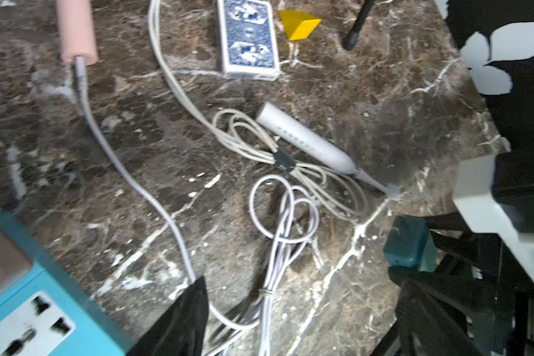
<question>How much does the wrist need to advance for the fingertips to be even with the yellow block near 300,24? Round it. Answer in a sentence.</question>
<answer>Along where the gripper points, the separation between its tips and the yellow block near 300,24 is 30 cm.</answer>
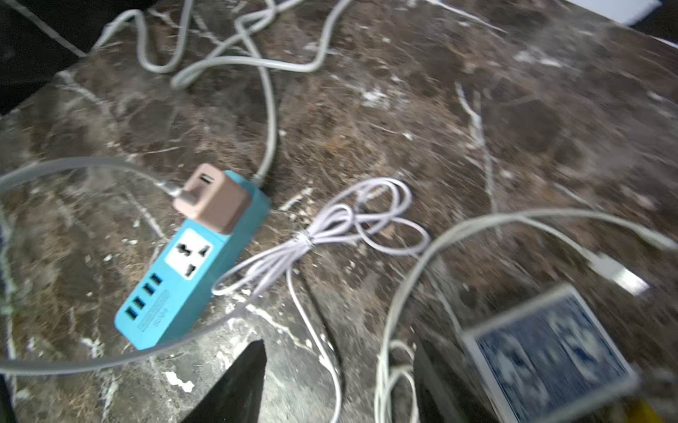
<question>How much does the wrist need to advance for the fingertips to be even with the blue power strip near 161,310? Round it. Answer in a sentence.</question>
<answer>Along where the gripper points, the separation between its tips and the blue power strip near 161,310 is 8 cm.</answer>
